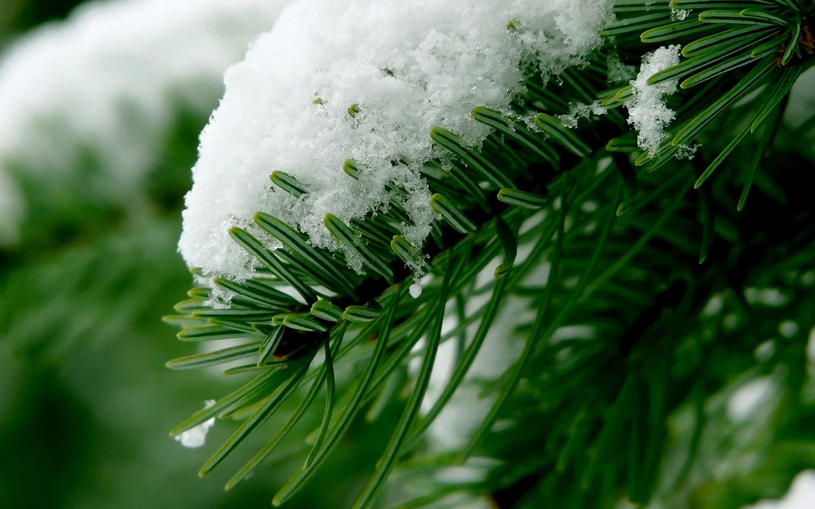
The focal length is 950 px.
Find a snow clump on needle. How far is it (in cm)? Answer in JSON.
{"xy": [652, 99], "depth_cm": 13.7}
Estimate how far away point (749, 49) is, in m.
0.14
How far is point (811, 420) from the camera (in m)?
0.20
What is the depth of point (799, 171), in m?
0.18
